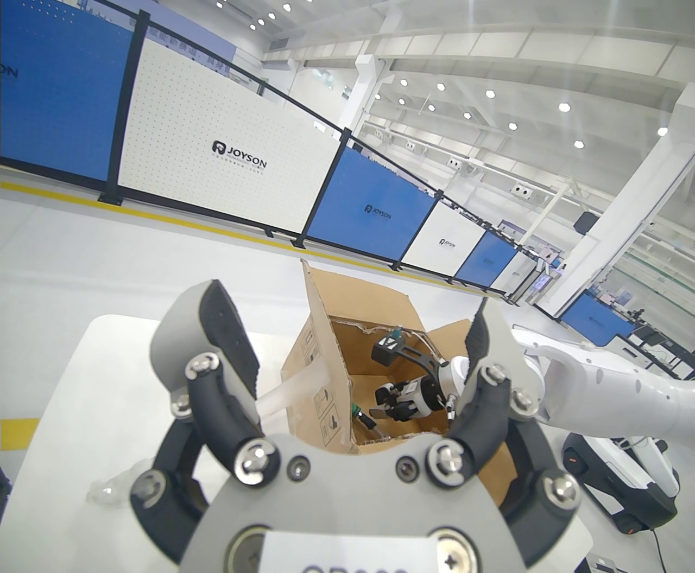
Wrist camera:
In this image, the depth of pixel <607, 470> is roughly 1.46 m.
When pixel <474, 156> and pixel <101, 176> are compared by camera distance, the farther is pixel <474, 156>.
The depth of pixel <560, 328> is 5.65 m.
